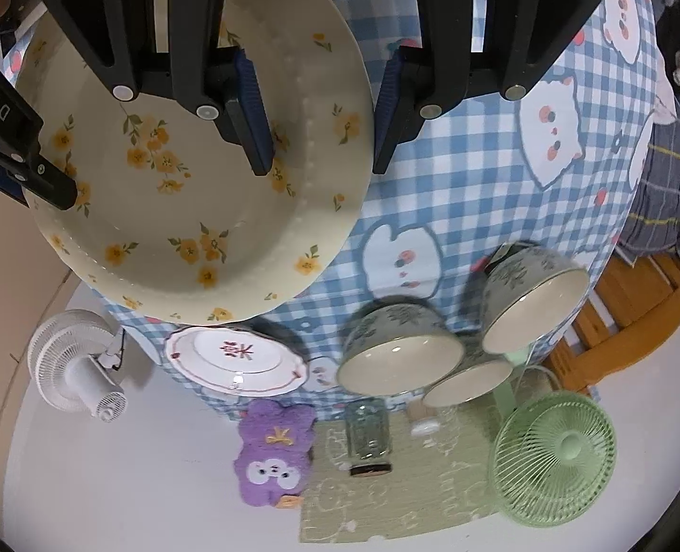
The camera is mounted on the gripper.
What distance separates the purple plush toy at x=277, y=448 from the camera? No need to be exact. 0.42 metres
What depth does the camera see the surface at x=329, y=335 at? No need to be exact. 0.34 metres
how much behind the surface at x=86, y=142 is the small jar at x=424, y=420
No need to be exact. 0.36 metres
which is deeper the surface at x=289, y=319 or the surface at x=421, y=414 The surface at x=421, y=414
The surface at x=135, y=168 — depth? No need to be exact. 0.12 metres
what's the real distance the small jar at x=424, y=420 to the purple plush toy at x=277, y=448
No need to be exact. 0.26 metres
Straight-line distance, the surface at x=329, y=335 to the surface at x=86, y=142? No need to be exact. 0.30 metres
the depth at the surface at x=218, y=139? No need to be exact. 0.12 metres
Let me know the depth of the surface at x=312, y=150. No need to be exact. 0.10 metres
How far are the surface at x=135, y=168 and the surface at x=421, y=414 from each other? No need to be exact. 0.53 metres
